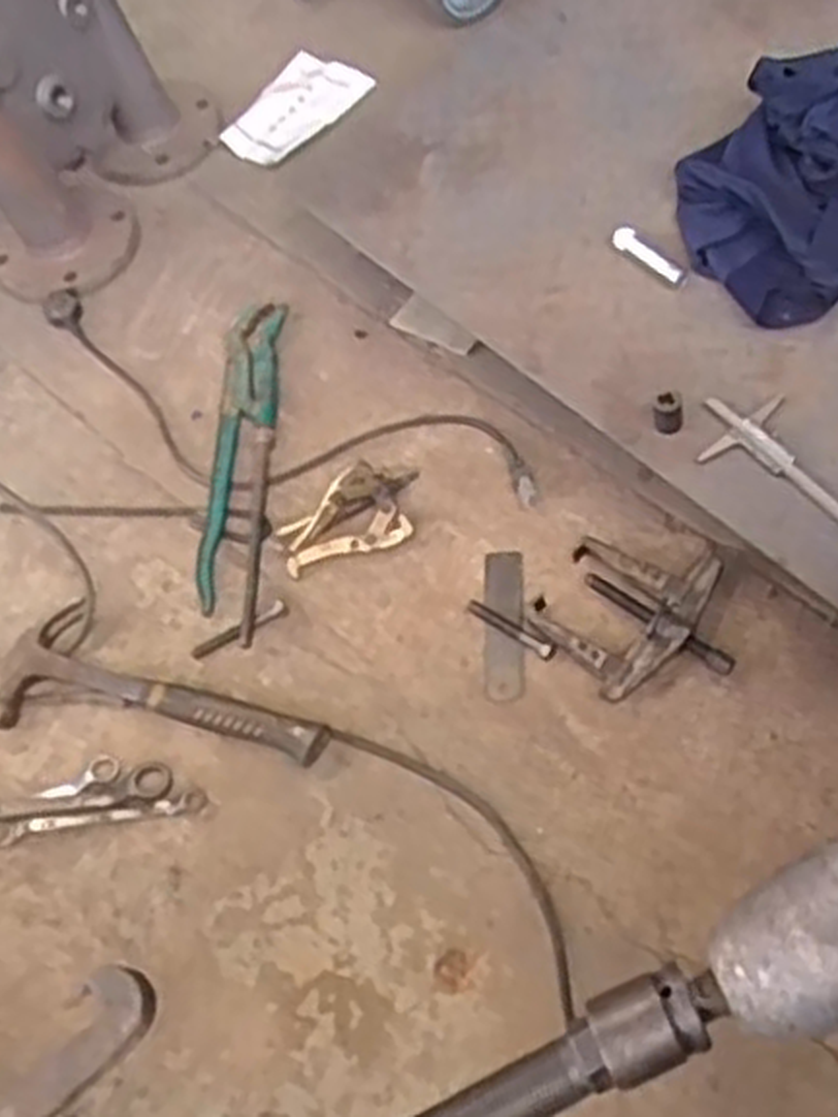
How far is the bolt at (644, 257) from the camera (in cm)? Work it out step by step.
Endpoints: (614, 230), (681, 286)
Physical size ≈ 8.4 cm
Size in pixels = sqrt((681 - 614)^2 + (286 - 230)^2) = 87 px
Focal length ≈ 1110 px
Depth = focal length * physical size / size in pixels = 1110 * 8.4 / 87 = 107.2 cm
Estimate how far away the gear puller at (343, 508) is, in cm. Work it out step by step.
Endpoints: (274, 530), (406, 489)
Physical size ≈ 13.4 cm
Size in pixels = sqrt((406 - 274)^2 + (530 - 489)^2) = 138 px
Depth = focal length * physical size / size in pixels = 1110 * 13.4 / 138 = 107.8 cm
